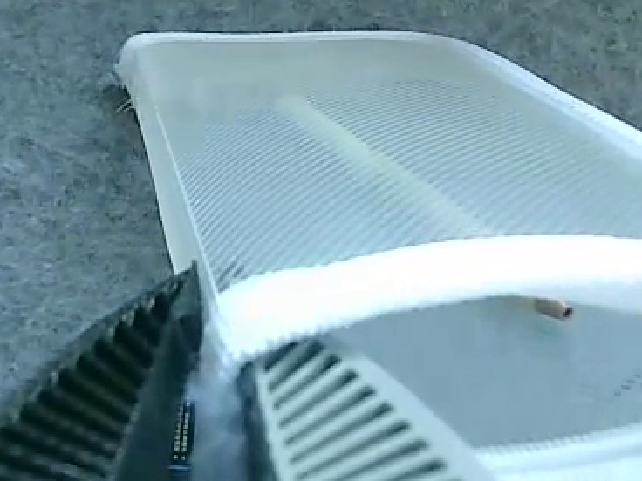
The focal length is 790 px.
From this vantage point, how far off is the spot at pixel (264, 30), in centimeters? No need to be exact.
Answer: 31 cm
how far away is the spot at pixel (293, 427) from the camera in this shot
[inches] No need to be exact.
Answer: 4 in
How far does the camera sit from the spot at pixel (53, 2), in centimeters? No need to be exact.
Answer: 30 cm
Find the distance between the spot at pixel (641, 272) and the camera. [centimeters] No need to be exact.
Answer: 12 cm
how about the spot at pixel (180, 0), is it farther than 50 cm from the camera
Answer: no
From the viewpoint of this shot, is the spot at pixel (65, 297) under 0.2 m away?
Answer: no
